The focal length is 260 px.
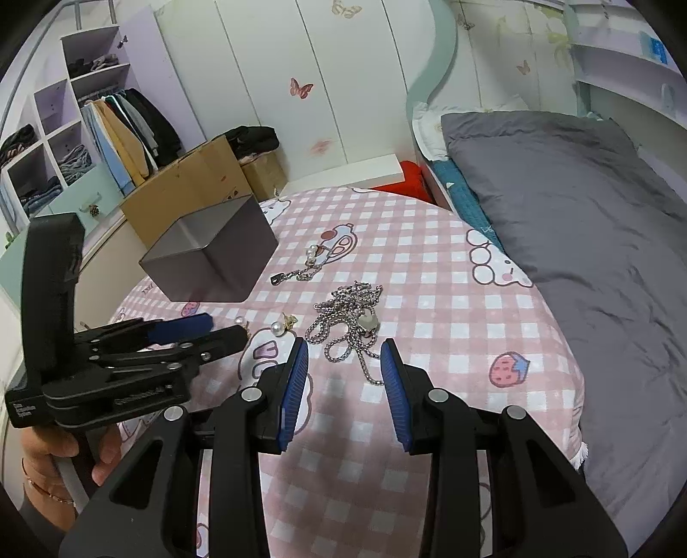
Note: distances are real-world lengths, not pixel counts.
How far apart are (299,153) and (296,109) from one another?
0.255 meters

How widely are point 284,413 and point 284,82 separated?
1.460 meters

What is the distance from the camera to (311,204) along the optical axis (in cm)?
34.1

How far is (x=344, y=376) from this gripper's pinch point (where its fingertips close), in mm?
37

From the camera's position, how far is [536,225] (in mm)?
484

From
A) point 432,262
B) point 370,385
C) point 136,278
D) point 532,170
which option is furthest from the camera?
point 136,278

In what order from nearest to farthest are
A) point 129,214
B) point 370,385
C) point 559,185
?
point 370,385, point 559,185, point 129,214

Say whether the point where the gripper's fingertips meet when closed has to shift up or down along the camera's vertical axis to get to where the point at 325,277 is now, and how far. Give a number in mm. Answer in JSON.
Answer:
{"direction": "up", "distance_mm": 38}

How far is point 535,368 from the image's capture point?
0.390 feet

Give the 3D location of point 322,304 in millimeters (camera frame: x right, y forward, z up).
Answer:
(-17, 209, -19)

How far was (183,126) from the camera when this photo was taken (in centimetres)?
111.4

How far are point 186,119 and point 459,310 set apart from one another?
1.620 metres

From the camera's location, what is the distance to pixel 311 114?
3.896 feet

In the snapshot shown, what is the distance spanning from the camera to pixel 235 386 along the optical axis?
173mm

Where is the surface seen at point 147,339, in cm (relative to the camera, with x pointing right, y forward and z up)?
(-14.7, 15.6, -4.5)

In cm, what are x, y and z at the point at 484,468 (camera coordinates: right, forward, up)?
(6.9, 9.1, -9.3)

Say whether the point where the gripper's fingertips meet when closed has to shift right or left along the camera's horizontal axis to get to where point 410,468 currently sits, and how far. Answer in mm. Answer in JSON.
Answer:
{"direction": "right", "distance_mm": 32}

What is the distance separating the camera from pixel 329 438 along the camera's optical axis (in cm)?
13.0

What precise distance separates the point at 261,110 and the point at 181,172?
2.413 ft

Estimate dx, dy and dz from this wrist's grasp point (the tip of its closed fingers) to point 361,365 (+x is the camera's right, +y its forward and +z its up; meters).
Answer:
(0.010, 0.031, -0.017)

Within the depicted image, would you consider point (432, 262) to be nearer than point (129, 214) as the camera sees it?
Yes

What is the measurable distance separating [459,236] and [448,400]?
181 mm

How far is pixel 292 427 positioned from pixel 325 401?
0.075m

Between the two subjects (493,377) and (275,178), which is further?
(275,178)

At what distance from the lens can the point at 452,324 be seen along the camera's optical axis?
0.162 meters

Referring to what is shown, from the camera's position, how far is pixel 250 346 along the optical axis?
197mm

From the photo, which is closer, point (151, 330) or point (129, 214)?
point (151, 330)
